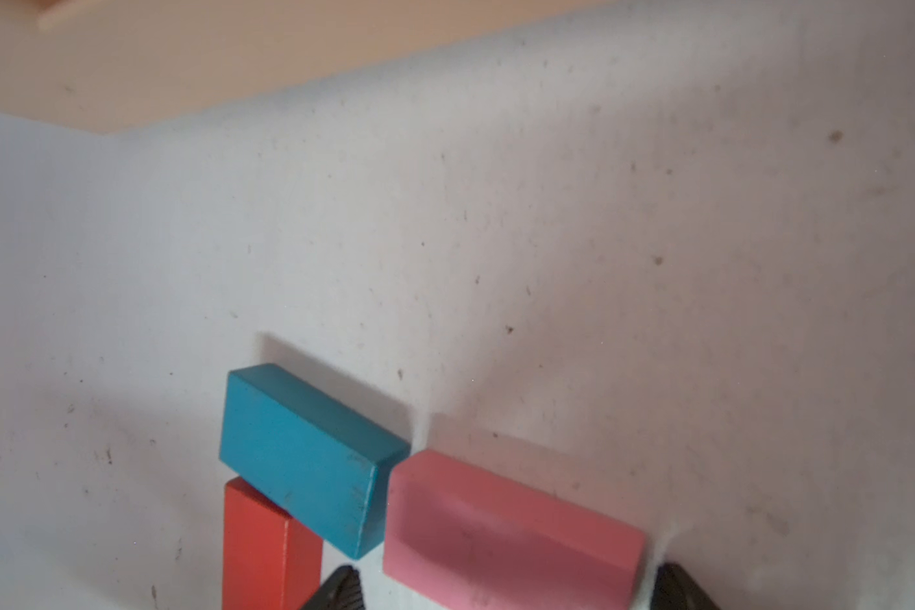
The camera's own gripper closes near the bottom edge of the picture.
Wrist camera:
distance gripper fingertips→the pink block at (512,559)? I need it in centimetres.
0.6 centimetres
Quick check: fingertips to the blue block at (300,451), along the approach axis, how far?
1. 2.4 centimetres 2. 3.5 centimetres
2.
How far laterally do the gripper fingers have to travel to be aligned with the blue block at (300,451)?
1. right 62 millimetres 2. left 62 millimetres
2.
